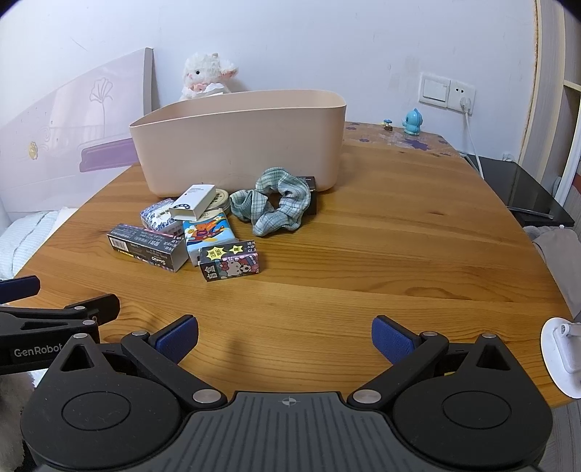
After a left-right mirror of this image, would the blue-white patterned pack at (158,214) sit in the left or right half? right
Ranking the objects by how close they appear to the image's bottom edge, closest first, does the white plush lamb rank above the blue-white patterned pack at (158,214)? no
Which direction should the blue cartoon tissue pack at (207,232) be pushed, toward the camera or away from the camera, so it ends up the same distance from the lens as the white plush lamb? away from the camera
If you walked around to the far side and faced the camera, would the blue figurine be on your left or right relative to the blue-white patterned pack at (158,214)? left
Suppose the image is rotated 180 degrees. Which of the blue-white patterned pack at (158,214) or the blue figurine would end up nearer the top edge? the blue-white patterned pack
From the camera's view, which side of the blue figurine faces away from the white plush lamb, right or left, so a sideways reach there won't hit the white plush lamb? right
